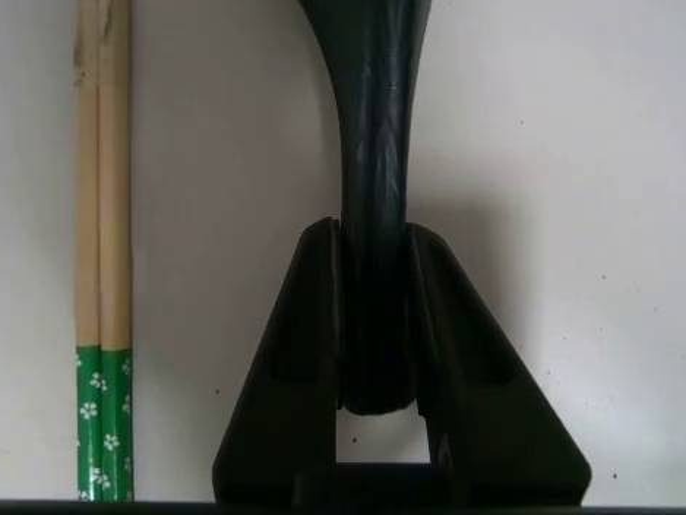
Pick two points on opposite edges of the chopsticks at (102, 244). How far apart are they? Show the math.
True size: about 1.2 cm
Endpoints: (78, 244), (131, 244)
Size in pixels = 131 - 78 = 53 px
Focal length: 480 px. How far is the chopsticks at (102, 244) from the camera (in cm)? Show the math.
Depth = focal length * true size / size in pixels = 480 * 1.2 / 53 = 10.9 cm
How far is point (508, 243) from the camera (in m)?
0.12
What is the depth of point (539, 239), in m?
0.13
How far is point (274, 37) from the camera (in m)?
0.12
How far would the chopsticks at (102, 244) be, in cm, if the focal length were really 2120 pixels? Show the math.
Depth = focal length * true size / size in pixels = 2120 * 1.2 / 53 = 48.0 cm
